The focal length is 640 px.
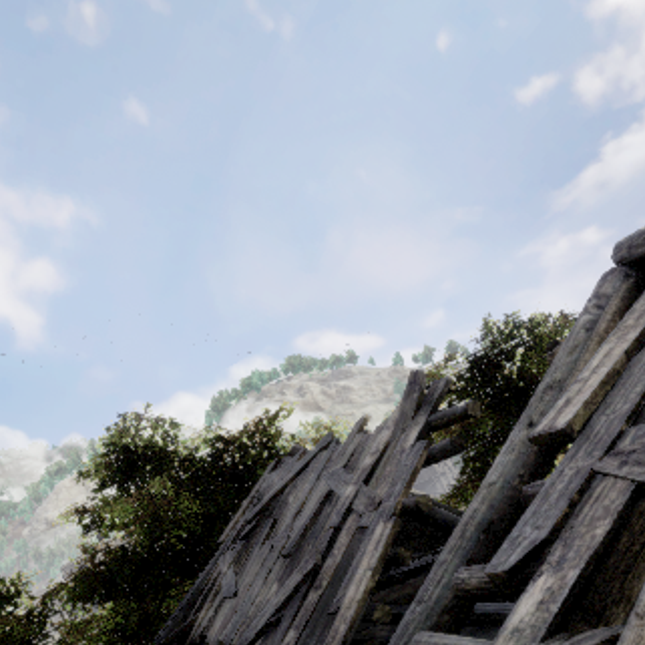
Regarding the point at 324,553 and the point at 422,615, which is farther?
the point at 324,553

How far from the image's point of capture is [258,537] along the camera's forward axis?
11.6 metres

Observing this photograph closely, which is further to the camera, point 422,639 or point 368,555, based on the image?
point 368,555

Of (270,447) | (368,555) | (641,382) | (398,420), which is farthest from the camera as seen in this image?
(270,447)

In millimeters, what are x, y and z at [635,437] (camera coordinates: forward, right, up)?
(4397, 1942, -782)

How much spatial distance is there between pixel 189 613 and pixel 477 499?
9.07m

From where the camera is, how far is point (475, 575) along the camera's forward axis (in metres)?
4.40

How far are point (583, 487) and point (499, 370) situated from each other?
25.4m

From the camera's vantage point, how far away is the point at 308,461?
40.7ft

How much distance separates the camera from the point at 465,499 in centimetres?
2551

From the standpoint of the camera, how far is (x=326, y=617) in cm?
744

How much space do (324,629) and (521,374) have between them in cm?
2301

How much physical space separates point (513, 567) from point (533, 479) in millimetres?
1927

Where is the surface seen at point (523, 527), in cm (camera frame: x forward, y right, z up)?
(436, 130, -139)

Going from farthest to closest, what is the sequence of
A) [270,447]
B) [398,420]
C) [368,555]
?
[270,447] → [398,420] → [368,555]

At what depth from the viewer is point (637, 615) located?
9.94 ft

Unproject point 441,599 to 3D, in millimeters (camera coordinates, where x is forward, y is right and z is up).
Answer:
(5085, 940, -2257)

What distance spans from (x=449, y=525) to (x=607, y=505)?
969 centimetres

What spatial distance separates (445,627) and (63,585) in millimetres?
17118

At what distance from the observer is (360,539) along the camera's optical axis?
8.19m

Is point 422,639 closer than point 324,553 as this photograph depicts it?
Yes

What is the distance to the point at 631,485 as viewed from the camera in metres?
3.96

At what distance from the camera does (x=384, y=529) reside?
7.52 metres
